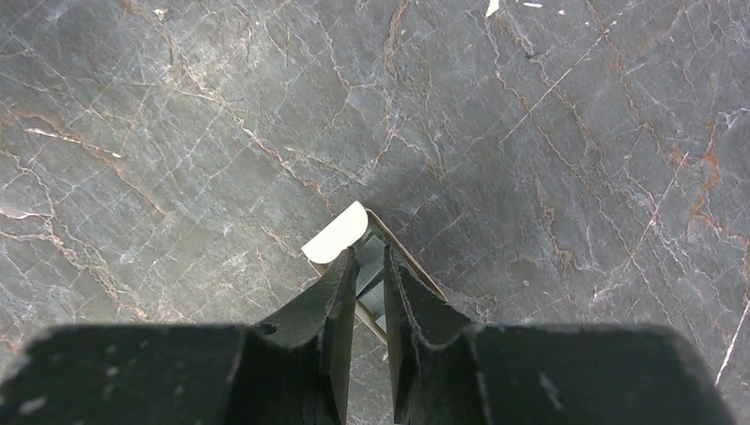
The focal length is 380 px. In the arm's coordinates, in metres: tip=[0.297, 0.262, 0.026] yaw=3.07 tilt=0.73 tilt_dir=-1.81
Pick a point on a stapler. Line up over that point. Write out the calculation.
Stapler: at (336, 235)
Where the gripper would land: (366, 251)
Offset right in the picture ≈ -0.013 m
Offset up in the picture ≈ 0.008 m
Picture right, in the arm's axes = (cos(yaw), sin(yaw)) = (cos(3.07), sin(3.07)) = (-0.997, 0.072)
Picture up, in the arm's axes = (-sin(yaw), cos(yaw)) = (-0.072, -0.997)
Move = offset right * picture right + offset up * picture up = -0.013 * (-0.997, 0.072) + 0.008 * (-0.072, -0.997) = (0.012, -0.009) m
Target = tip + move = (0.297, 0.262) + (0.012, -0.009) = (0.309, 0.253) m
Length of the move = sqrt(0.012^2 + (-0.009)^2) = 0.015 m
Lined up already (within 0.02 m)? 0.015 < 0.02, so yes
